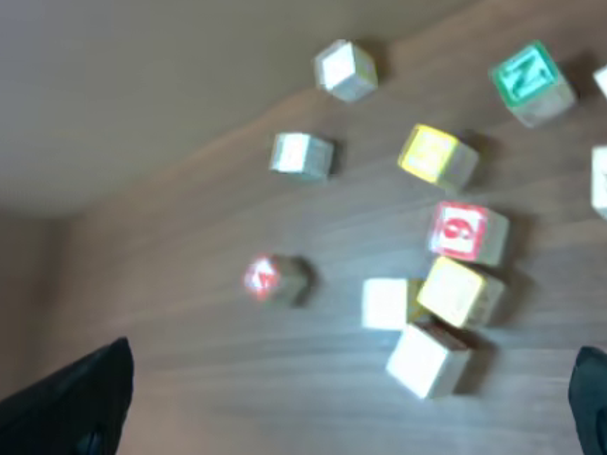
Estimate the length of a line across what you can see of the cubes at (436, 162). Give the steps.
Real span ≈ 3.1 cm
Endpoints: (428, 181), (450, 134)
Span in the image = √((450 - 428)² + (181 - 134)²) = 52 px
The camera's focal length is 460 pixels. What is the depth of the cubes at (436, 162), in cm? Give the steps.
Distance = focal length × real span / span in the image = 460 × 3.1 / 52 = 27.4 cm
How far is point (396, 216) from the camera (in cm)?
32.0
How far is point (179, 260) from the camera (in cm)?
49.5
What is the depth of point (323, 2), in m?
0.317
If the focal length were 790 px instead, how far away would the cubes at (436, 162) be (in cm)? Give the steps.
Distance = focal length × real span / span in the image = 790 × 3.1 / 52 = 47.1 cm
